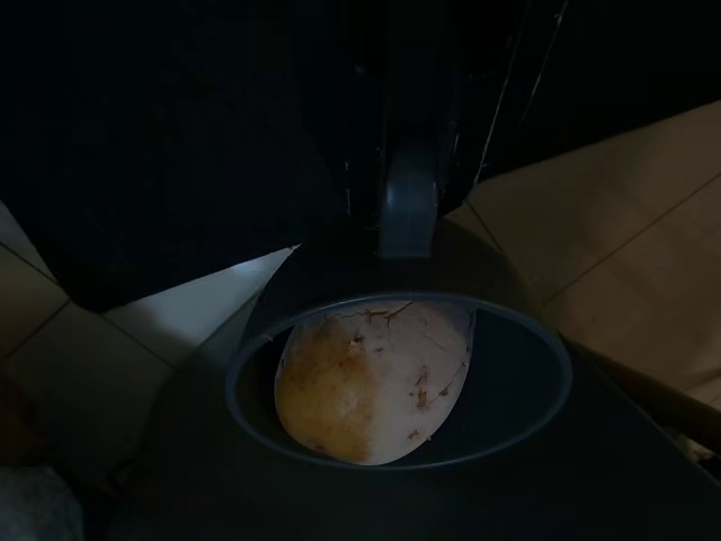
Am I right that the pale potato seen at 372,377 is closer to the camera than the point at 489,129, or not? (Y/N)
N
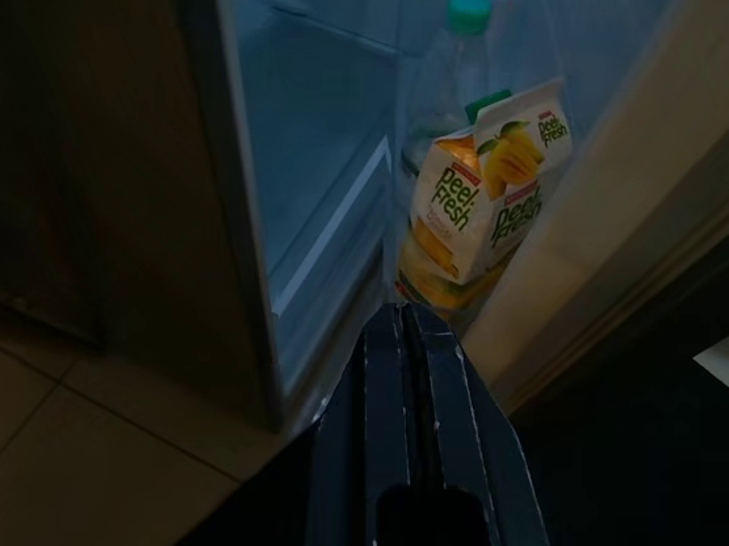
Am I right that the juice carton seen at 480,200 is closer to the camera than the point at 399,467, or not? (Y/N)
N
